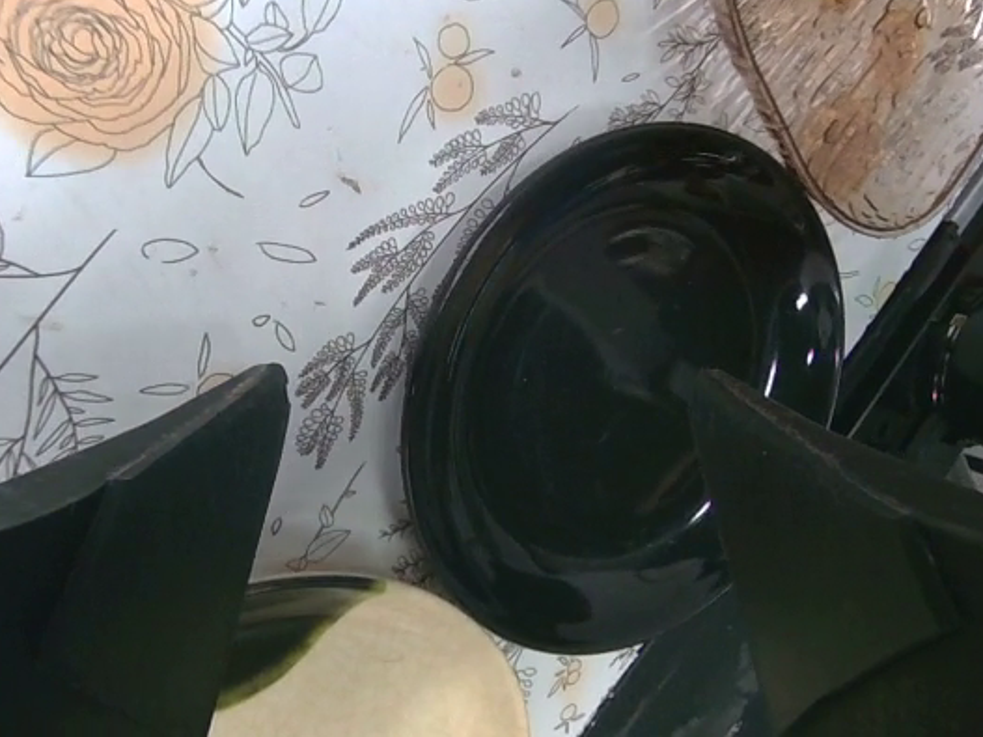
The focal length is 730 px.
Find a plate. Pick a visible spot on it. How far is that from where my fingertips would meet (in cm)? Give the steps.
Where the fingertips would meet: pixel (487, 384), depth ~ 14.9 cm
Plate: pixel (661, 250), depth ~ 20.8 cm
Ahead = object depth - fingertip depth = 20.8 - 14.9 = 5.9 cm
Right of the fingertips ~ 4.9 cm
Down from the fingertips ~ -3.1 cm
Total distance = sqrt(ahead**2 + right**2 + down**2) = sqrt(5.9**2 + 4.9**2 + (-3.1)**2) = 8.3 cm
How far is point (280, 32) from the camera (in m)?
0.156
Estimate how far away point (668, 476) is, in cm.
22.9
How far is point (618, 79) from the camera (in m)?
0.198
